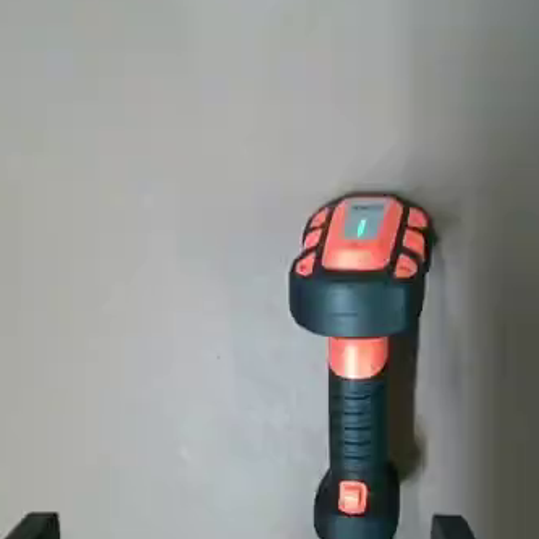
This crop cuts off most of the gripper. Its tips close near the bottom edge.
Seen from the gripper's frame, the fingertips reach the orange-and-black barcode scanner at 358,360 by moving five centimetres to the right, one centimetre up and eighteen centimetres forward.
